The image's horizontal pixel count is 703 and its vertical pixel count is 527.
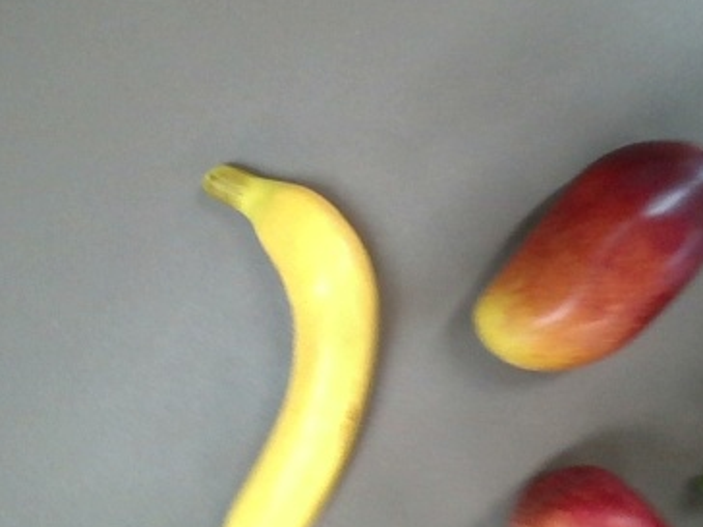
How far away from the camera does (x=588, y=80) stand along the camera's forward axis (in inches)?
13.21

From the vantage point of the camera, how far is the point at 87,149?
369 millimetres

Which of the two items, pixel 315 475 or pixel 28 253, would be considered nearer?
pixel 315 475

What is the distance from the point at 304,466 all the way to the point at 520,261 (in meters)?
0.131

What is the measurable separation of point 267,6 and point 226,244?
11.1 centimetres

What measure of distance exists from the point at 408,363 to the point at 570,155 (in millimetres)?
124

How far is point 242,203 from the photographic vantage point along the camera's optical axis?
1.124 feet

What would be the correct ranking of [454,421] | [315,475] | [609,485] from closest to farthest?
1. [609,485]
2. [315,475]
3. [454,421]

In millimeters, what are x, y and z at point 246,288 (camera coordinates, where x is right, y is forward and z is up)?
(-49, 364, -12)

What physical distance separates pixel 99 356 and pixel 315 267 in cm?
12.6

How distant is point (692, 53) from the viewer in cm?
32.8

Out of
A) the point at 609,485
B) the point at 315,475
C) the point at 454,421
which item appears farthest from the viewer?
the point at 454,421

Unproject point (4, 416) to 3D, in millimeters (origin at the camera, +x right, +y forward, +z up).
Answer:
(-171, 384, -76)

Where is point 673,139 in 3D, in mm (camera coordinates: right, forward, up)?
(134, 303, 52)

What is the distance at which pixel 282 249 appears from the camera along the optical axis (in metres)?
0.332

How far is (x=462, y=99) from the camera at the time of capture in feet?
1.128

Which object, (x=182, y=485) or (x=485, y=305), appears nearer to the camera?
(x=485, y=305)

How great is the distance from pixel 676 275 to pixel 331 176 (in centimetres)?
16.0

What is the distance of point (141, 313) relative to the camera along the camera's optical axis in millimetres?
371

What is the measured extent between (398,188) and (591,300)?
10.7 centimetres

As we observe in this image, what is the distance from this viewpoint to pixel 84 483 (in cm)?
38.2

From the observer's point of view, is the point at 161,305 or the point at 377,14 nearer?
the point at 377,14

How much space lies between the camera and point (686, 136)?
33.1cm
